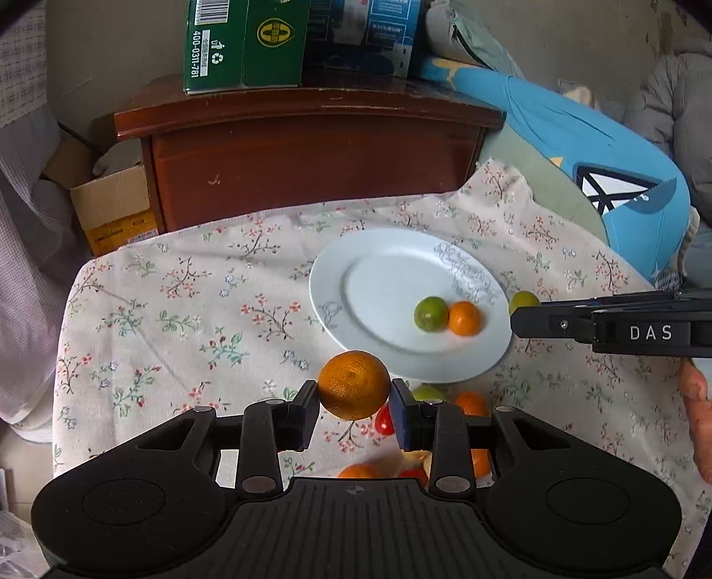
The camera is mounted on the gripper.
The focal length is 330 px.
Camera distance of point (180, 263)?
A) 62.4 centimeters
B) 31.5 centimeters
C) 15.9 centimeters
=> B
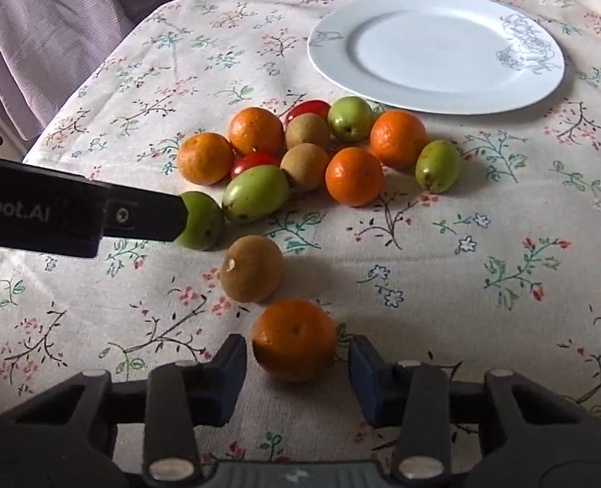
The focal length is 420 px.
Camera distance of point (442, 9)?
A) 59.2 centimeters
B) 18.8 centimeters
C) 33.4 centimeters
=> C
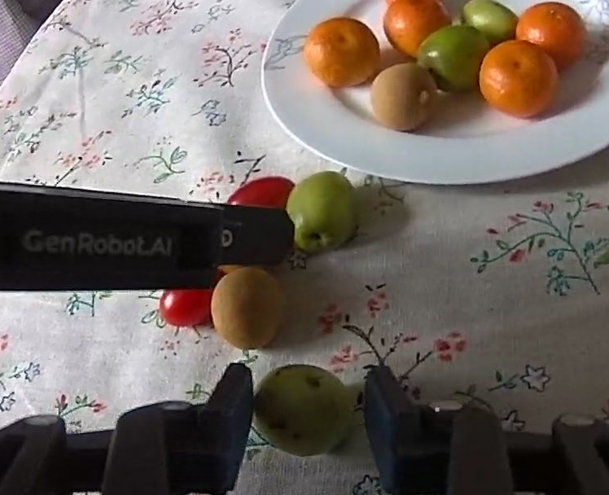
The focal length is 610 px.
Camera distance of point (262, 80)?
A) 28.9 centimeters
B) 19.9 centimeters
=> A
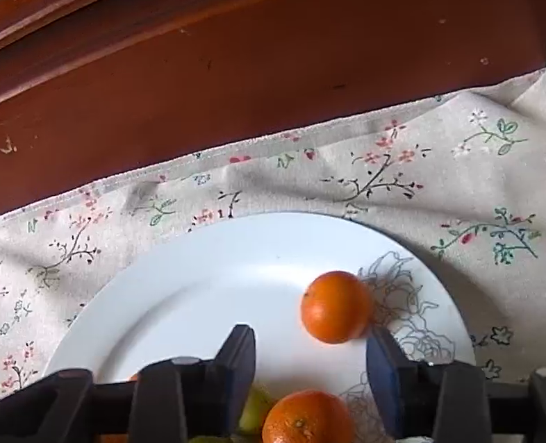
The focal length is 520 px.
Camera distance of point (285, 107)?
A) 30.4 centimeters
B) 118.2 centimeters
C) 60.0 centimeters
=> A
